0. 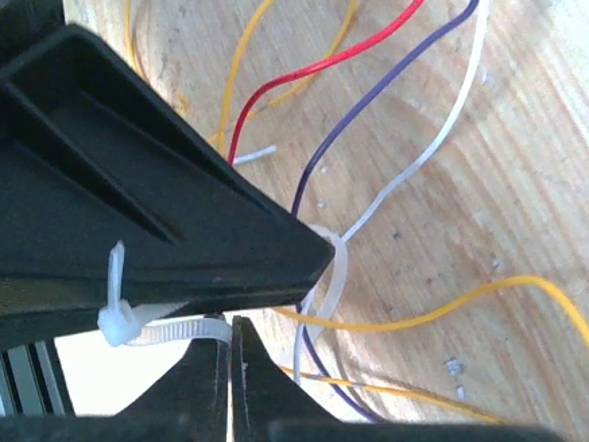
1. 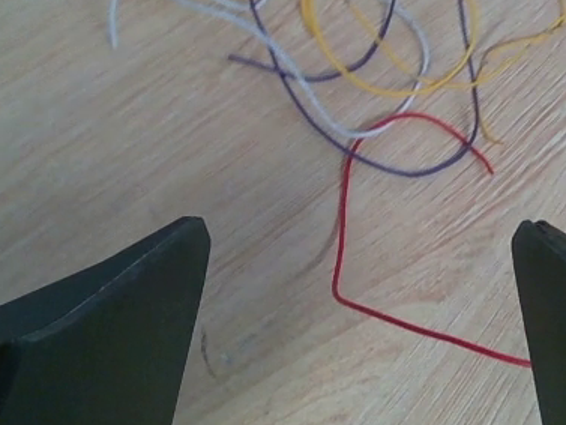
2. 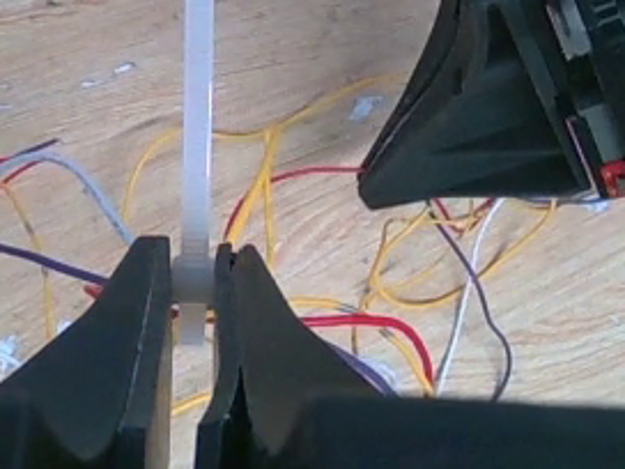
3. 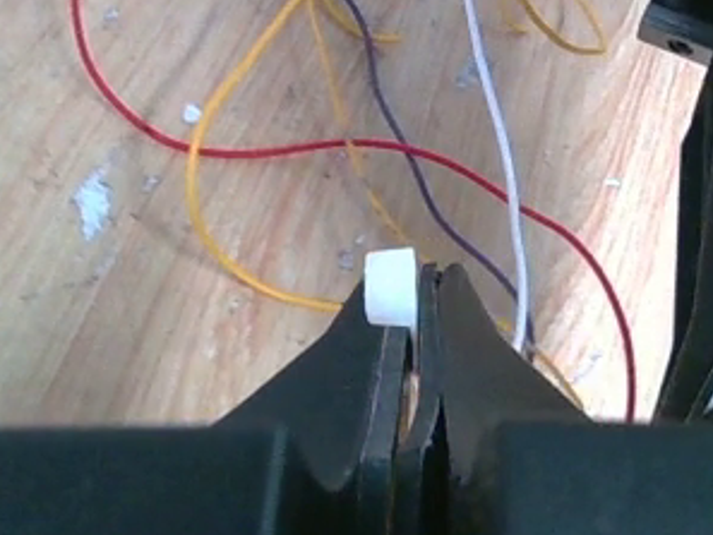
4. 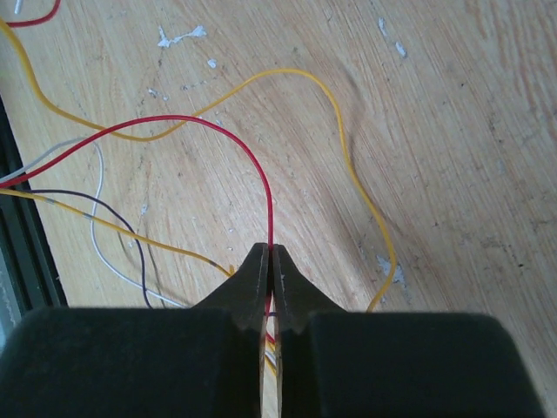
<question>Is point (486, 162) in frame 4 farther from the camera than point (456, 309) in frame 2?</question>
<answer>No.</answer>
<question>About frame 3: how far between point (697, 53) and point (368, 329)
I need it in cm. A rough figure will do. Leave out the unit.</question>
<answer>12</answer>
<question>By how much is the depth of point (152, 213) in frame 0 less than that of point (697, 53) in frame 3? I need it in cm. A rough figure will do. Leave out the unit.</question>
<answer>8</answer>
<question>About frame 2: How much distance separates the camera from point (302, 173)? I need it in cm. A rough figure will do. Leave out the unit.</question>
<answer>39</answer>
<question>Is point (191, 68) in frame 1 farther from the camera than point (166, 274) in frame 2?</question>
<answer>Yes.</answer>
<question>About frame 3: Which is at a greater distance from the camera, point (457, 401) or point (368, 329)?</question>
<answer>point (368, 329)</answer>
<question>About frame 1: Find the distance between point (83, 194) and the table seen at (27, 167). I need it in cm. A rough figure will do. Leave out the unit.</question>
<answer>2</answer>
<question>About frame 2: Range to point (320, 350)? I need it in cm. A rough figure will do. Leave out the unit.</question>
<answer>10</answer>
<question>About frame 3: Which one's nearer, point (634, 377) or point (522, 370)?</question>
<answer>point (522, 370)</answer>
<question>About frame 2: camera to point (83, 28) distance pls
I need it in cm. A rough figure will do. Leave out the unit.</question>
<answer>37</answer>
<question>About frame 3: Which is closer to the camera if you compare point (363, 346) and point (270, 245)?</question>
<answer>point (363, 346)</answer>
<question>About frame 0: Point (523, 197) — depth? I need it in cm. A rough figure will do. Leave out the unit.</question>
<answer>14</answer>
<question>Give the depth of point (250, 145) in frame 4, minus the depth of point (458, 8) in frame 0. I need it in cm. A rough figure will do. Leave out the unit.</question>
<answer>5</answer>
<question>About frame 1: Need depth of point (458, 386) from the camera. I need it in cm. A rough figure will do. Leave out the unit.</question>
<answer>21</answer>
